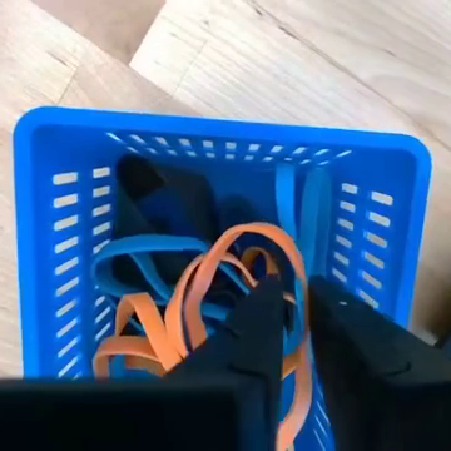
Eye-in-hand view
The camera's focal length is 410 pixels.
<question>Is the blue bin at [64, 177] still farther away than 0.5 inches along the line the tool tip is pointing?</question>
<answer>Yes.</answer>
<question>Could you tell me how far to the left or right the blue bin at [64, 177] is from the fingers?</question>
<answer>2.8 inches left.</answer>
